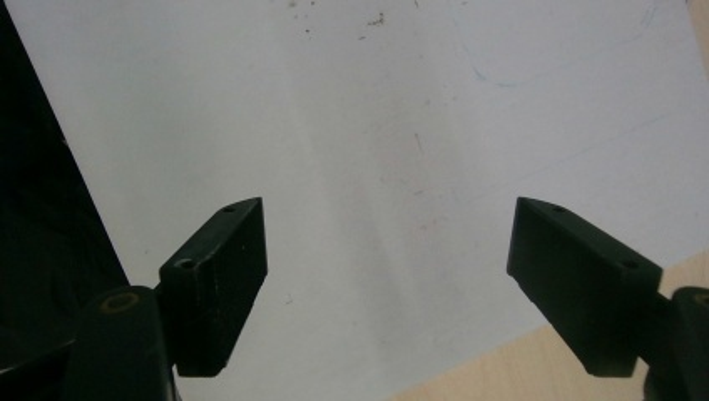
what is distance of the point at 283,57 to the camera
Use centimetres. Answer: 27.0 cm
Quick one: depth of the point at 425,81? Use centimetres. Answer: 28.5 cm
Could you estimate how far the point at 443,204 is from the camera? Use centimetres. Answer: 29.1 cm
the camera and the point at 612,179 less than 60 cm apart? (Y/N) Answer: Y
Report the depth value at the point at 430,246. Use centimetres. Answer: 29.1 cm
What's the range from the camera to the point at 567,351? Use centimetres. Answer: 31.0 cm
